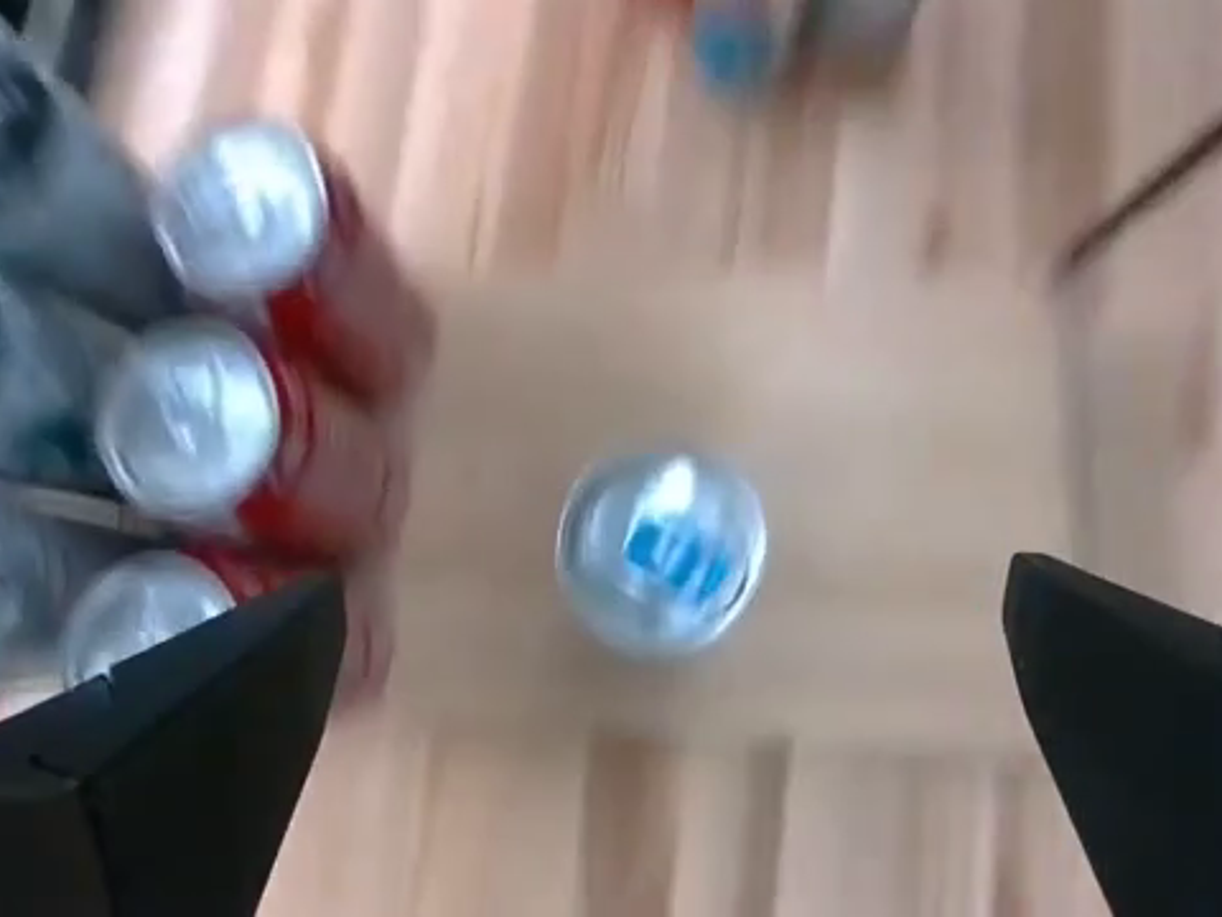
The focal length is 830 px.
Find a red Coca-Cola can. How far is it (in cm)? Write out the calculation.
Pixel: (243, 449)
Endpoints: (228, 533), (279, 354)
Size in pixels = √((279 - 228)² + (533 - 354)²) = 186 px
Real size ≈ 5.4 cm
Depth = focal length × real size / size in pixels = 830 × 5.4 / 186 = 24.1 cm
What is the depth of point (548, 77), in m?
0.439
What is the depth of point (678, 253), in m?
0.412
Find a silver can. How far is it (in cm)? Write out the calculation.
Pixel: (11, 177)
Endpoints: (4, 268), (91, 115)
Size in pixels = √((91 - 4)² + (268 - 115)²) = 176 px
Real size ≈ 4.9 cm
Depth = focal length × real size / size in pixels = 830 × 4.9 / 176 = 23.1 cm
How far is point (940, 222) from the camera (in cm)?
40.3
